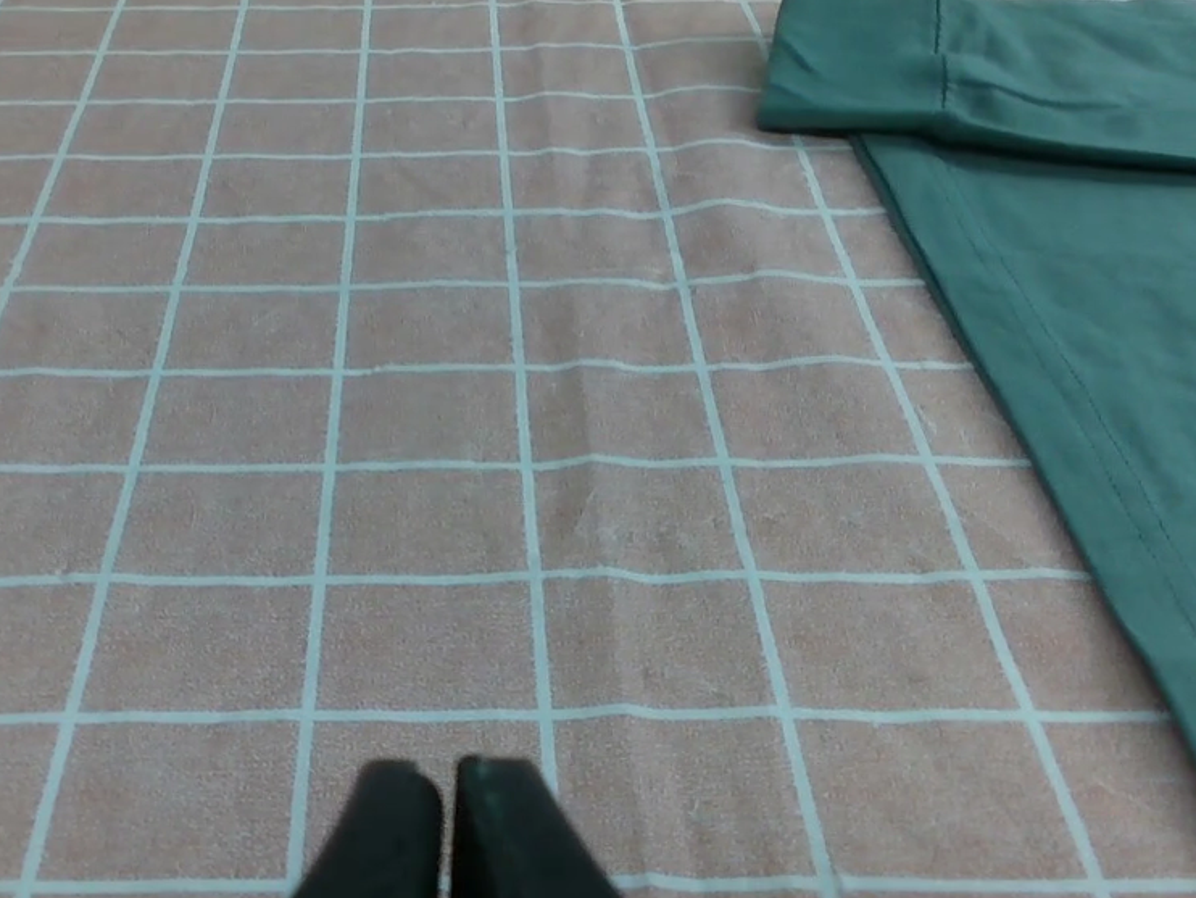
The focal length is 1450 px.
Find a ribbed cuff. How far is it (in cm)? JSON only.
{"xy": [858, 71], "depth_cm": 47.9}
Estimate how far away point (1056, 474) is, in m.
0.339
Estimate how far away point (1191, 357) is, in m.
0.373
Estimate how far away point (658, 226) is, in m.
0.430
